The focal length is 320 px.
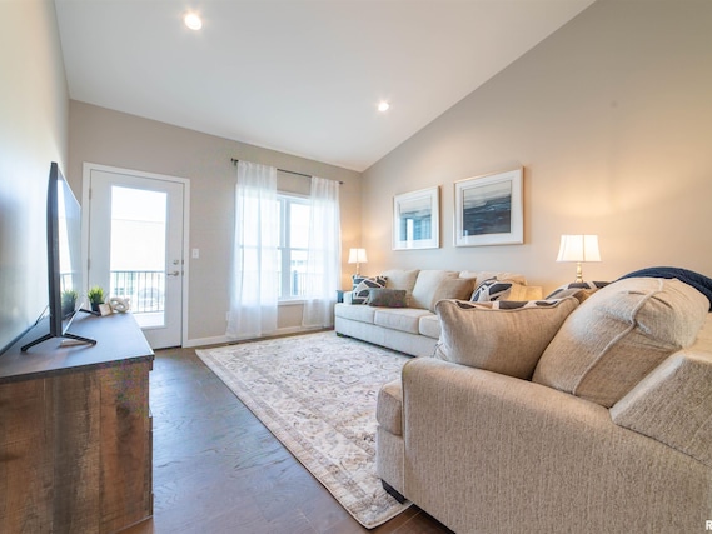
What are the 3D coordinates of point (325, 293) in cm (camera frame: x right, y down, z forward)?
(-47, 40, 487)

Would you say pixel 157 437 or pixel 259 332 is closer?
pixel 157 437

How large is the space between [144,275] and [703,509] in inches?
165

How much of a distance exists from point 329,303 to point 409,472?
12.3ft

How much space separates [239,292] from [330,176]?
2.32 meters

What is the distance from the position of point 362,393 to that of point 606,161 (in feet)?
9.74

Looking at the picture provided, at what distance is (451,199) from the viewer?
413 centimetres

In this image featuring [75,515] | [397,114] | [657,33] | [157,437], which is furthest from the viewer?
[397,114]

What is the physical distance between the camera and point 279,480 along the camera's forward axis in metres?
1.47

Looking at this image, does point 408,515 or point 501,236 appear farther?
point 501,236

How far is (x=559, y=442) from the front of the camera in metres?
0.87

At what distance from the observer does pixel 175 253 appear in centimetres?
363

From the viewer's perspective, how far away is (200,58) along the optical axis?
2.81m

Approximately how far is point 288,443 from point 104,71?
3557 mm

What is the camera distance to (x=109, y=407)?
1.13 meters

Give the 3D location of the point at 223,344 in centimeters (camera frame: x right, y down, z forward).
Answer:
(-165, 96, 387)

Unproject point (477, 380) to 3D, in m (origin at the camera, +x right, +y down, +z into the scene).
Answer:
(0.40, 0.38, 1.07)

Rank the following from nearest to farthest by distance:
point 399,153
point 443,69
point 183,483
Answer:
point 183,483, point 443,69, point 399,153

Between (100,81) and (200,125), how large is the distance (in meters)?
0.98

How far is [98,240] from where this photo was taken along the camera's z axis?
320 cm

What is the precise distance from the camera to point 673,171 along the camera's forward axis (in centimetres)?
260

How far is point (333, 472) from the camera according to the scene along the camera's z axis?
5.01 feet

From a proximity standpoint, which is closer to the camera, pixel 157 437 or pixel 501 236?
pixel 157 437
